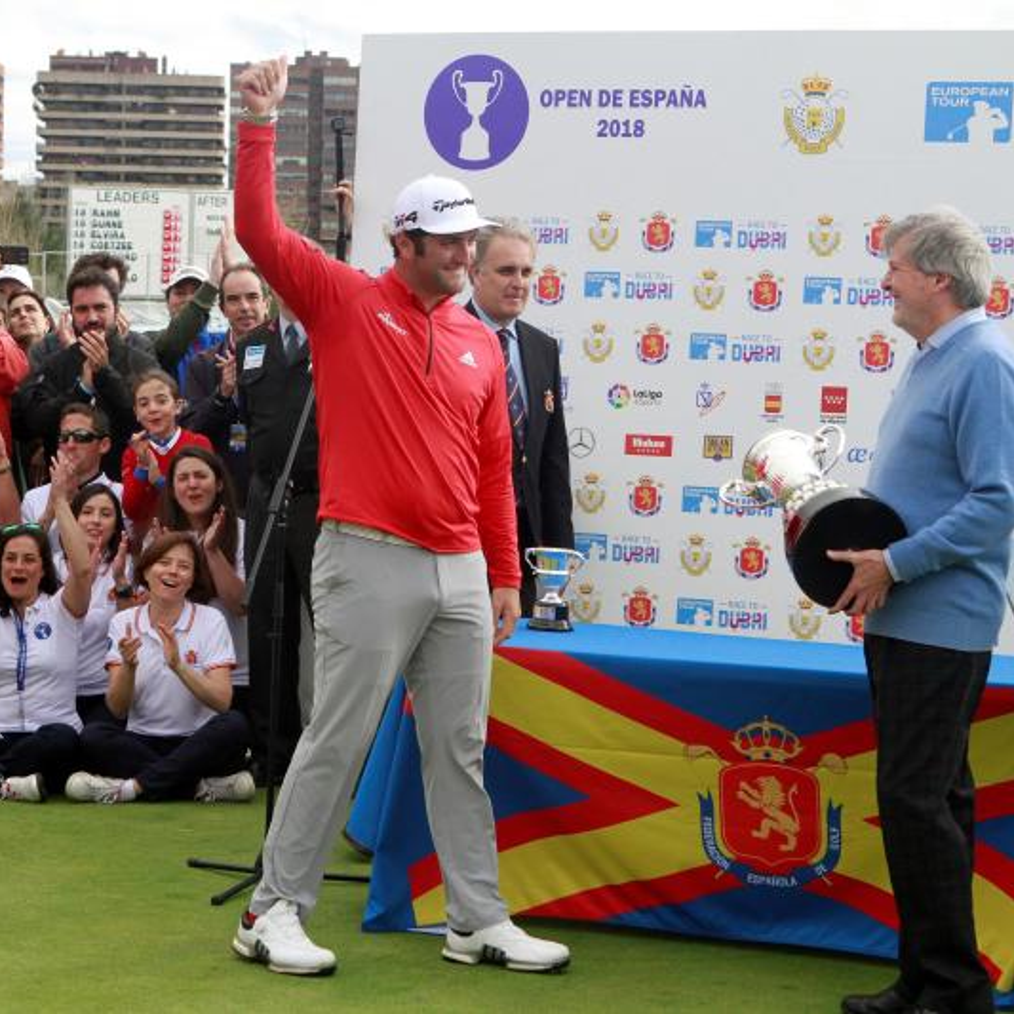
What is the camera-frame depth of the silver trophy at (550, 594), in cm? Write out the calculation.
Edge pixels: (554, 547), (554, 631)
Physical size across the line of sight ≈ 22.3 cm
Size in the image = 631 − 547 = 84 px
Focal length ≈ 1910 px
Depth = focal length × physical size / size in the image = 1910 × 22.3 / 84 = 507.1 cm
